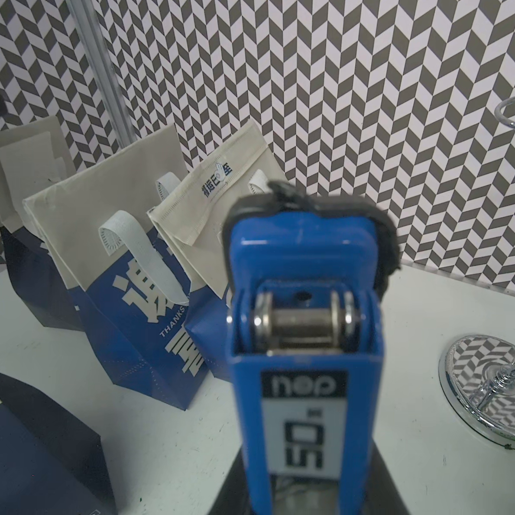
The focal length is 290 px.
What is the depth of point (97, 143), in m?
0.69
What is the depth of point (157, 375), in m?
0.33
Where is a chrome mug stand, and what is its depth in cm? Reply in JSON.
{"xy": [502, 392], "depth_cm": 37.2}
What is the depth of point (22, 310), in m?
0.48
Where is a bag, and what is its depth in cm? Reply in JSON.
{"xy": [124, 276], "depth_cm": 29.4}
